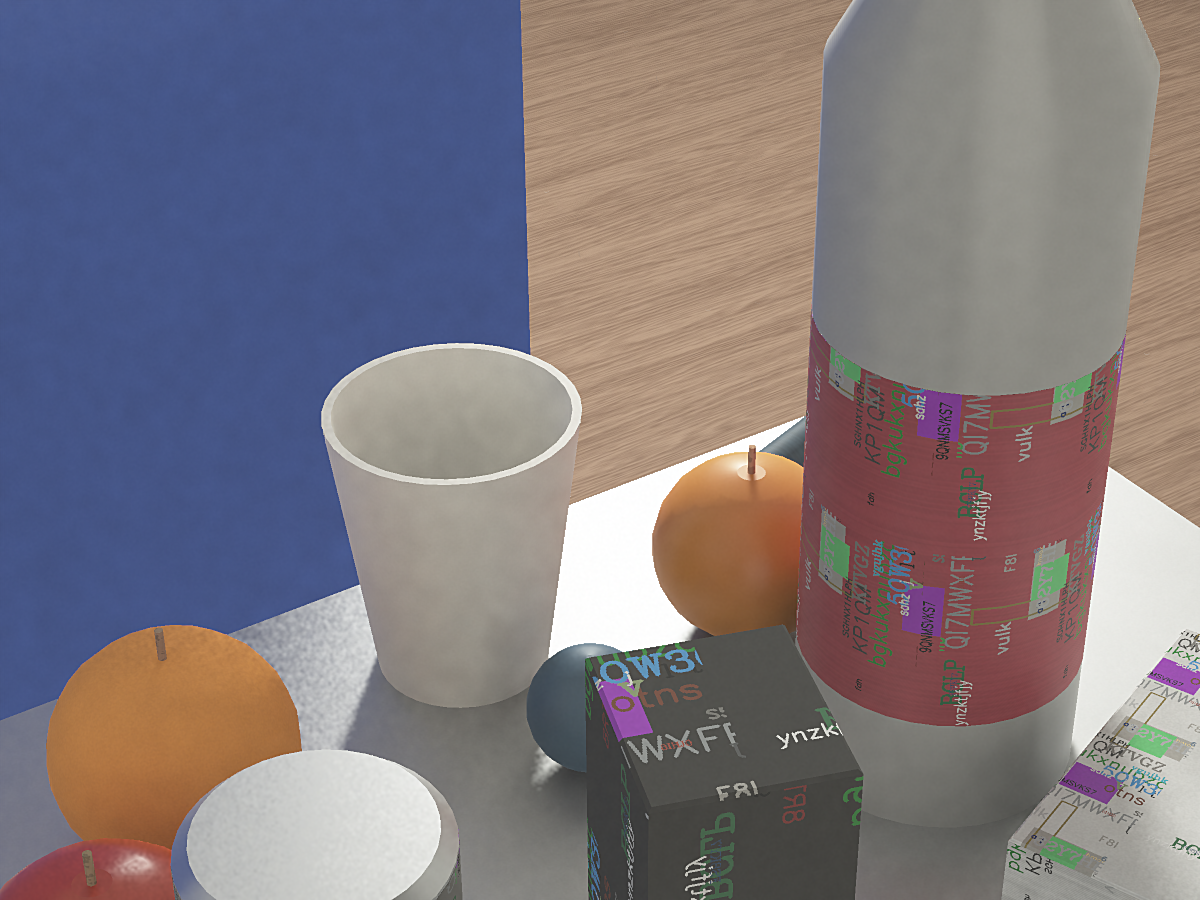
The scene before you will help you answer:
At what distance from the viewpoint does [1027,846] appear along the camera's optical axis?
2.172ft

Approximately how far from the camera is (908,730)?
70.8 cm

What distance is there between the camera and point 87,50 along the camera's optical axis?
3.490 feet

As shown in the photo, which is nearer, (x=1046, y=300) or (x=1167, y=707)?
(x=1046, y=300)

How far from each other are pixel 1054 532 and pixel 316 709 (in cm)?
24.9

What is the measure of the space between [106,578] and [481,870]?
1.778 ft

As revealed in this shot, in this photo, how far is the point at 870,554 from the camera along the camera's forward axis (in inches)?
26.82

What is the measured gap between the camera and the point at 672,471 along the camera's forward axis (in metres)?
0.886

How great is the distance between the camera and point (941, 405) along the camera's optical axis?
644 mm

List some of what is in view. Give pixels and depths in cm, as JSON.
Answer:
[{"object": "cup", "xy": [461, 538], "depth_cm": 72.6}]

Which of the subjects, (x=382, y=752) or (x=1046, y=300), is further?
(x=382, y=752)

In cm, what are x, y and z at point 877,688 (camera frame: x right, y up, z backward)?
(8.1, -7.0, -70.5)

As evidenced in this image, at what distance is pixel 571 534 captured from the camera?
2.801ft

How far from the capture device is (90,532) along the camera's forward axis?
1188mm

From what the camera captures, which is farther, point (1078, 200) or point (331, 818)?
point (1078, 200)

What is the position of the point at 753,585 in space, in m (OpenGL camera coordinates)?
(0.049, -0.043, -0.767)

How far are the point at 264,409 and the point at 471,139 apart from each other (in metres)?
0.171

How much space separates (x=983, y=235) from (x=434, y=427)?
23.6 centimetres
